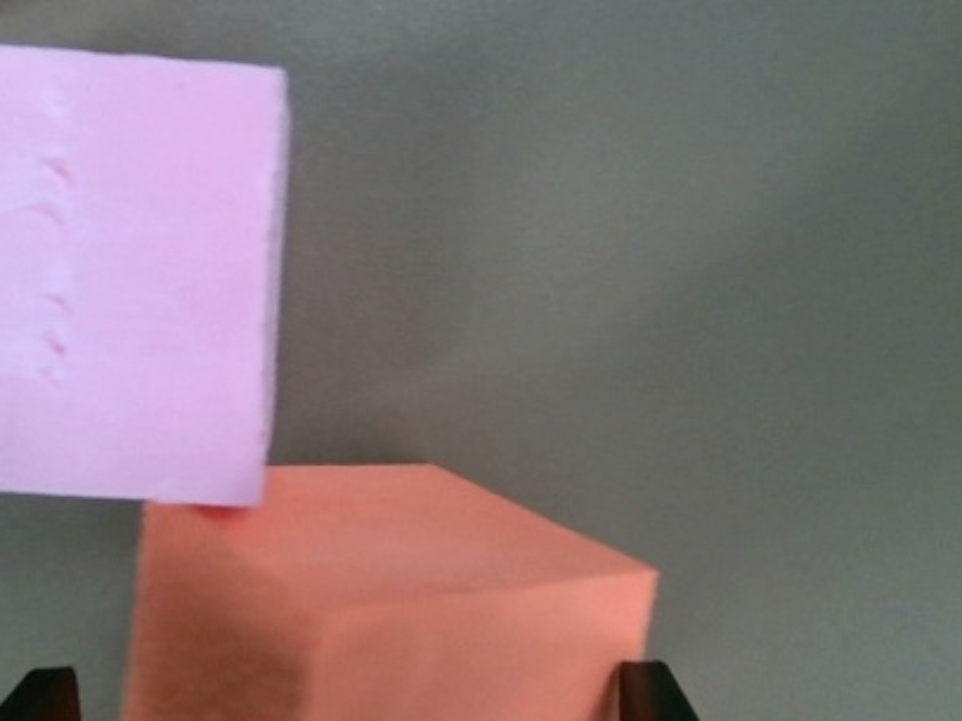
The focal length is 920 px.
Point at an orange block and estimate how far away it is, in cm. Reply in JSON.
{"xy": [369, 715], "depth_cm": 12.1}
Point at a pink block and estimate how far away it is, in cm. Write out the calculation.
Pixel: (39, 230)
Opposite edges: (16, 490), (40, 51)
Apparent span = √((40 - 16)² + (490 - 51)²) = 440 px
Real span ≈ 5.8 cm
Depth = focal length · real span / apparent span = 920 · 5.8 / 440 = 12.1 cm
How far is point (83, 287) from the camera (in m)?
0.12
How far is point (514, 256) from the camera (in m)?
0.19
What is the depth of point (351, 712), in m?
0.12
